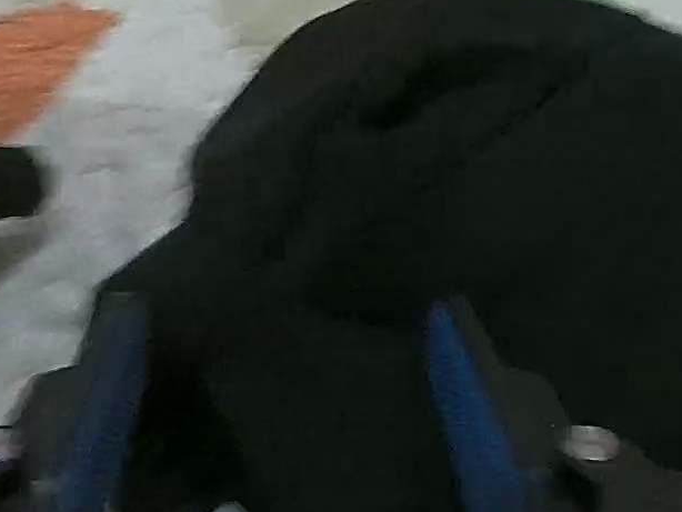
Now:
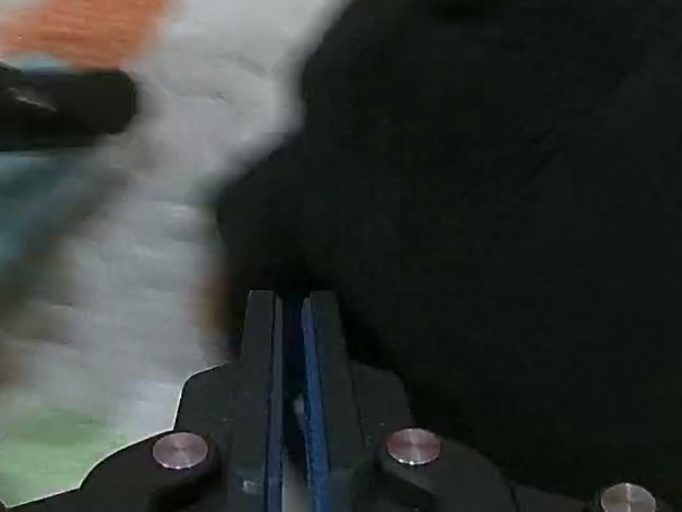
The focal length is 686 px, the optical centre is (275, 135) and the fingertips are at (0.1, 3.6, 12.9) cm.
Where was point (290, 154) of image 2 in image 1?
[180, 238]
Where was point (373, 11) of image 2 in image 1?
[288, 102]
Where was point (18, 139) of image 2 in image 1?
out of view
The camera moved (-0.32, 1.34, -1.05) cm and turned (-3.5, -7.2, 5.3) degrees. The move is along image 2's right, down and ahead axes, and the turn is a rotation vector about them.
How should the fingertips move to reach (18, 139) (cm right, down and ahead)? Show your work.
In image 1: out of view, so can't triangulate
Depth ~ 16.4 cm
Right of the camera ~ -6.5 cm
Down from the camera ~ 0.1 cm
Offset = (right, down, depth) - fingertips = (-6.5, 0.1, 16.4) - (0.1, 3.6, 12.9) = (-6.6, -3.5, 3.5) cm
If I closed now, would that point be between the fingertips? no
